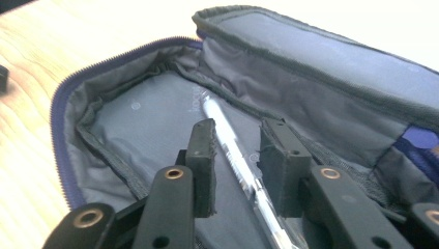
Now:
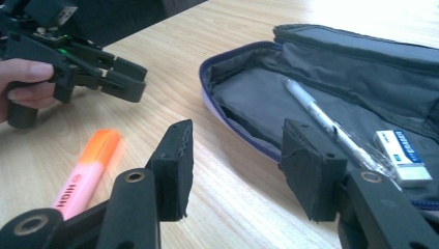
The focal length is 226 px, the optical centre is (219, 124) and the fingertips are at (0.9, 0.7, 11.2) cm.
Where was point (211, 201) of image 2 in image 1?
out of view
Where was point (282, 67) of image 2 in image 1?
[201, 75]
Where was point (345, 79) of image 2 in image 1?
[279, 98]
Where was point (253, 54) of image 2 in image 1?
[159, 55]
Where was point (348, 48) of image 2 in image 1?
[281, 58]
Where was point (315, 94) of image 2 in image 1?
[238, 125]
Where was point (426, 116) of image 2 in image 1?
[372, 165]
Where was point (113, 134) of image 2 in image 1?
out of view
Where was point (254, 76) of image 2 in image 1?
[161, 88]
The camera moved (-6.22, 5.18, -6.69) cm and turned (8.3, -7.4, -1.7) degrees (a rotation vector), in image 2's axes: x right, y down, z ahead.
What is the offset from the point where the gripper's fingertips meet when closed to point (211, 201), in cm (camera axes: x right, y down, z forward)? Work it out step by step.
In image 1: out of view, so can't triangulate
Estimated depth: about 17.1 cm
Right of the camera = (x - centre x) * depth / focal length = (211 - 219) * 17.1 / 226 = -0.6 cm
Down from the camera = (y - centre y) * depth / focal length = (201 - 124) * 17.1 / 226 = 5.8 cm
Offset = (right, down, depth) - fingertips = (-0.6, 5.8, 17.1) - (0.9, 0.7, 11.2) = (-1.5, 5.1, 5.9) cm
Between the fingers? no
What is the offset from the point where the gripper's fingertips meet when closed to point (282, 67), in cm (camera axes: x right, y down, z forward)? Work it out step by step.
In image 1: (201, 75)
Lens distortion: small
With the camera's turn undone = (201, 75) rotated by (-8.3, 7.4, 1.7) degrees = (231, 108)
Shift in x = 231 - 282 = -51 px
Pixels from centre = 231 - 219 = 12 px
Depth = (focal length * move right - pixels from centre * move ahead) / shift = (226 * (-6.22) - 12 * (-6.69)) / (-51) = (-1405.72 - (-80.28)) / (-51) = -1325.44 / (-51) = 26.0 cm
Right of the camera = (x - centre x) * depth / focal length = (282 - 219) * 26.0 / 226 = 7.2 cm
Down from the camera = (y - centre y) * depth / focal length = (67 - 124) * 26.0 / 226 = -6.6 cm
Offset = (right, down, depth) - fingertips = (7.2, -6.6, 26.0) - (0.9, 0.7, 11.2) = (6.3, -7.3, 14.8) cm
Between the fingers? no
